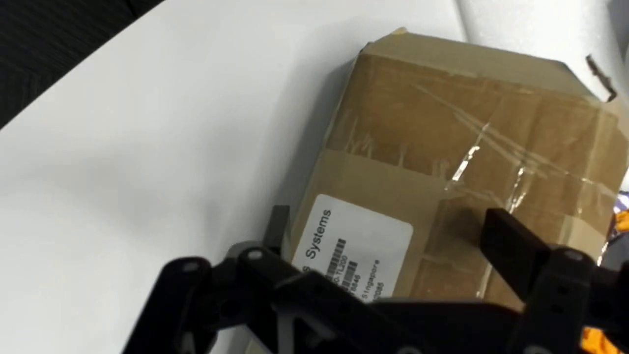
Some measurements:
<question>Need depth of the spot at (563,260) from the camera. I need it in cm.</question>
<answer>About 11.2cm from the camera.</answer>
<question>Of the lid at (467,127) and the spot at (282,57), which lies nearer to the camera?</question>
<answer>Closer: the lid at (467,127)</answer>
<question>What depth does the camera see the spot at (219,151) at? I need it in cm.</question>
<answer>23.2cm or so.</answer>
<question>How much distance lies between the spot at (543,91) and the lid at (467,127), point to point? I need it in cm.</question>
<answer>The distance is about 3.8cm.</answer>
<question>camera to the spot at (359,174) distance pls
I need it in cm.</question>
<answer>18.0cm.</answer>
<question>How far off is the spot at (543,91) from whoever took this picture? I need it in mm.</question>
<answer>Estimated at 168mm.</answer>
